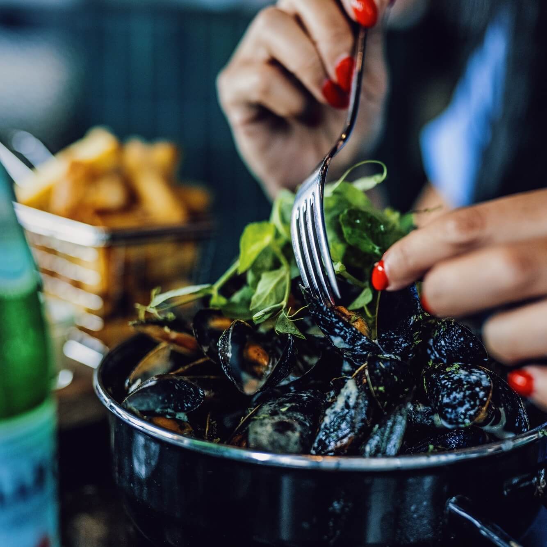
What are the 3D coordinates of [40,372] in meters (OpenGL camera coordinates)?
(-0.20, -0.08, -0.45)

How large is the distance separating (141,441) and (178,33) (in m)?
2.34

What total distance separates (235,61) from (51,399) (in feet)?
2.13

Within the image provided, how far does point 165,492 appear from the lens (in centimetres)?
37

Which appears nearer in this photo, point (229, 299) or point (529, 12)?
point (229, 299)

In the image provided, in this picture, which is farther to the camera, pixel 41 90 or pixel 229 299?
pixel 41 90

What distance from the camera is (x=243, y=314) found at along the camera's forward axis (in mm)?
497

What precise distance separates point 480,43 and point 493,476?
1369 mm

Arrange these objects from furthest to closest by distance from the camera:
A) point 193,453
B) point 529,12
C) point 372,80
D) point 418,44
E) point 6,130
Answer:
1. point 418,44
2. point 6,130
3. point 529,12
4. point 372,80
5. point 193,453

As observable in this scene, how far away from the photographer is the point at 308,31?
0.71m

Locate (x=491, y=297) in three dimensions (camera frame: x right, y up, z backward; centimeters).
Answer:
(14, -2, -34)

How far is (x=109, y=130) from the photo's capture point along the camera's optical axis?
2383 millimetres

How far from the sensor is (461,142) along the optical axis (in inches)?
60.2

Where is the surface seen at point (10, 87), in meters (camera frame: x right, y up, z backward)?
(-1.08, 0.76, -2.16)

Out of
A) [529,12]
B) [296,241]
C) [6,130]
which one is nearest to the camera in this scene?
[296,241]

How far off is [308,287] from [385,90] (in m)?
0.63

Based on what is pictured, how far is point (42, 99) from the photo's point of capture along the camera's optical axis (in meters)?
2.21

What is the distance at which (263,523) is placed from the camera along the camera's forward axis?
339 mm

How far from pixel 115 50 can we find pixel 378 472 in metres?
2.38

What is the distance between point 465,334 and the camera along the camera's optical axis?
1.35 ft

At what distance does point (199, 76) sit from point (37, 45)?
2.23 feet

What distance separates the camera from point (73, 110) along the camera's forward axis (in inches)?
90.3

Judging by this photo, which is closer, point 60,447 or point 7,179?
point 7,179
